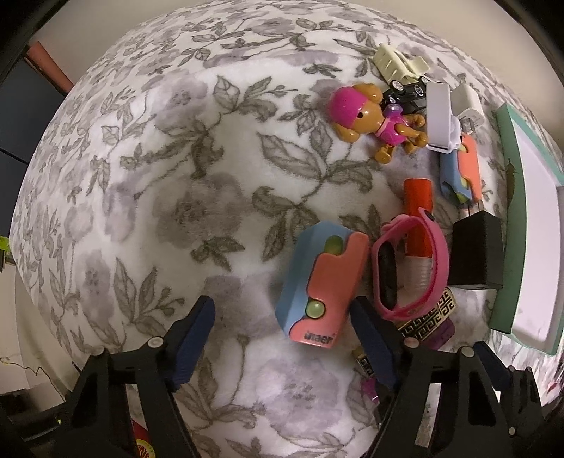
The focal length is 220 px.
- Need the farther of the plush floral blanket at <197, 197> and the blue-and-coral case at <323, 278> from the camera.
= plush floral blanket
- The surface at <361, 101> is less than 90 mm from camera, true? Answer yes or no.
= No
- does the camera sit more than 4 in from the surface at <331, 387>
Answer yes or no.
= Yes
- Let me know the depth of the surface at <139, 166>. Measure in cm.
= 15.7
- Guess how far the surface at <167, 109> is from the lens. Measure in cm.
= 16.5
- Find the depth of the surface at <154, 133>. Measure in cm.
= 16.2
